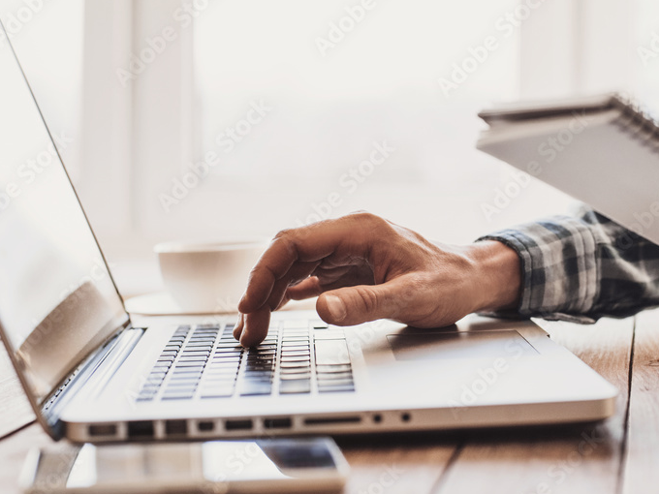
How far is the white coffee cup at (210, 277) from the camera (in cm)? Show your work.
Edge pixels: (154, 249), (266, 245)
Real size ≈ 12.6 cm
Size in the image = √((266 − 154)² + (249 − 245)²) = 112 px
Focal length ≈ 720 px
Depth = focal length × real size ÷ size in the image = 720 × 12.6 ÷ 112 = 81.0 cm
